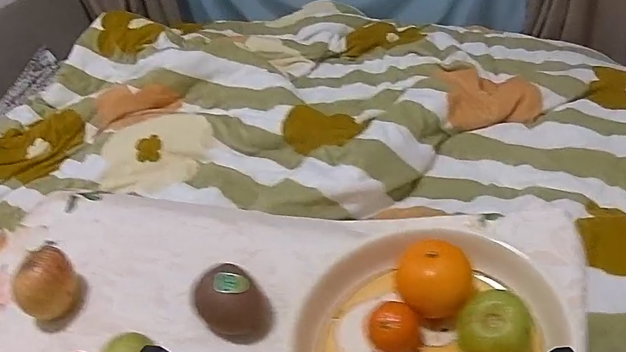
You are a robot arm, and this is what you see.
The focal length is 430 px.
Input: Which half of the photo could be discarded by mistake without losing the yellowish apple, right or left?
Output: right
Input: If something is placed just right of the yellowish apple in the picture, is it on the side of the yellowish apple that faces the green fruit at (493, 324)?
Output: yes
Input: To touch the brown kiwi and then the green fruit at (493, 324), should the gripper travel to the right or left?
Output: right
